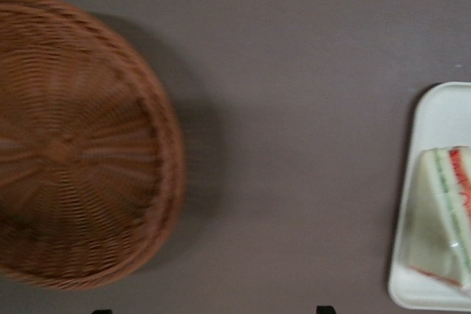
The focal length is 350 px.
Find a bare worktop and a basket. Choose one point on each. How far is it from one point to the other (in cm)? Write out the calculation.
Bare worktop: at (292, 102), depth ≈ 37.4 cm
Basket: at (61, 141), depth ≈ 37.7 cm
Gap in the image plane ≈ 25.2 cm
Depth gap = 37.7 − 37.4 = 0.3 cm
Distance = √(gap in the image plane² + depth gap²) = √(25.2² + 0.3²) = 25.2 cm
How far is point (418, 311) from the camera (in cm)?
44.3
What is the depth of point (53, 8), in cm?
30.1
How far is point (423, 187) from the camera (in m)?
0.379
